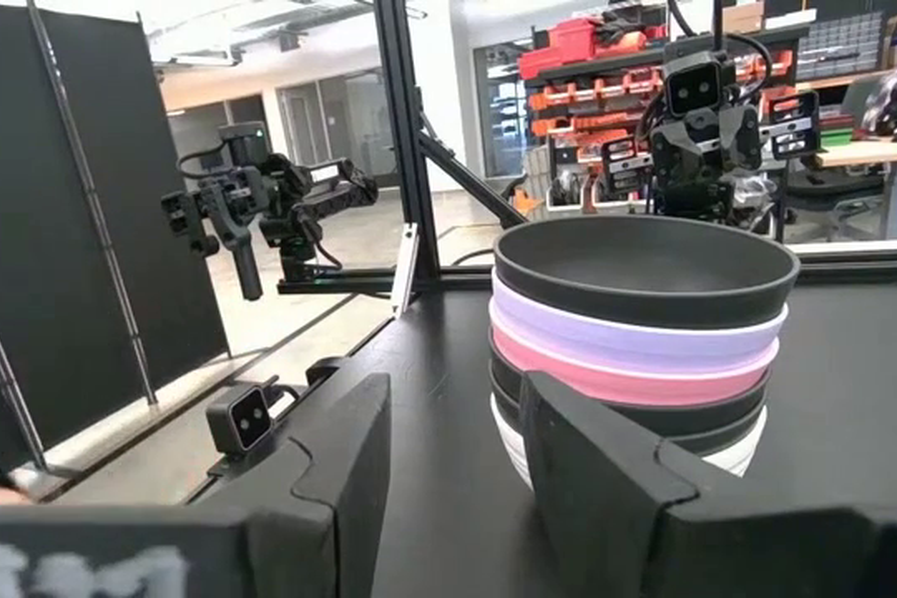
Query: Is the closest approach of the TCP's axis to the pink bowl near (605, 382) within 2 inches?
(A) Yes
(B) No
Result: (B)
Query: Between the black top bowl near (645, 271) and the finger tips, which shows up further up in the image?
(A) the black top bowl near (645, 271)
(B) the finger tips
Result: (A)
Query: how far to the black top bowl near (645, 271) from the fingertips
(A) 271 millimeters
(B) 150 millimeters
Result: (A)
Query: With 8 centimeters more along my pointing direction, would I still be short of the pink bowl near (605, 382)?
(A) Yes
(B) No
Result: (A)
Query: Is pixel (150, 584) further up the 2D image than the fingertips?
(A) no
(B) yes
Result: (A)
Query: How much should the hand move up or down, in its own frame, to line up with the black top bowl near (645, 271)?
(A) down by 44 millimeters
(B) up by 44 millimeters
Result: (A)
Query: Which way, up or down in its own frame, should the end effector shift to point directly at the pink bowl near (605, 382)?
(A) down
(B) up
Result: (A)
